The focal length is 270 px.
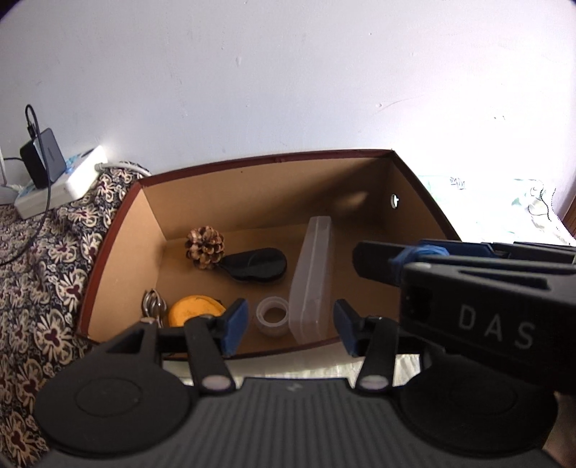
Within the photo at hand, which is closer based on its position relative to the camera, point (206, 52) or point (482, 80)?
point (206, 52)

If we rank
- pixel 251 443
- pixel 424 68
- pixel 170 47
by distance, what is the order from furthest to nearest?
pixel 424 68
pixel 170 47
pixel 251 443

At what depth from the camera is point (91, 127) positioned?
263 mm

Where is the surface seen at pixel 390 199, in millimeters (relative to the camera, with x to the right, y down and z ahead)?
(118, -50, 322)

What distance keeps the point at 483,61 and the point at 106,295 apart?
20.54 inches

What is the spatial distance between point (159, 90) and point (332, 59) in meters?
0.206

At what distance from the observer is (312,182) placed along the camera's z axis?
320 millimetres

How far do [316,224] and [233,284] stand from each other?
0.384ft

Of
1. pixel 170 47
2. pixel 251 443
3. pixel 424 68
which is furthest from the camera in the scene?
pixel 424 68

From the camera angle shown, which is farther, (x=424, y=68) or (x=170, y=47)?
(x=424, y=68)

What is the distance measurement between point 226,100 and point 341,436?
0.323 metres

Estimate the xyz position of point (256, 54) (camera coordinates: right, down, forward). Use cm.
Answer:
(-4.4, -20.3, 24.3)

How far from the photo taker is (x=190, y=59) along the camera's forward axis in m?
0.235

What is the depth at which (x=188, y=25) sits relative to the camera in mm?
204

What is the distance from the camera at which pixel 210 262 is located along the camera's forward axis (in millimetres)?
310

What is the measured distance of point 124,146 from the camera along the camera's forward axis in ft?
0.967

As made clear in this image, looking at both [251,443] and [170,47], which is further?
[170,47]

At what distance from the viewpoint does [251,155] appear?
33.3 cm

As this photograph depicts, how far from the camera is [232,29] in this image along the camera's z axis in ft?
0.715

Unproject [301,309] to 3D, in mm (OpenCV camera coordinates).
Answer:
(4, 60, 223)

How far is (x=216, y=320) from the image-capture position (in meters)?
0.103

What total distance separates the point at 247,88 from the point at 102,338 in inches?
11.67

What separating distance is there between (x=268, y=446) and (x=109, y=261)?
243mm
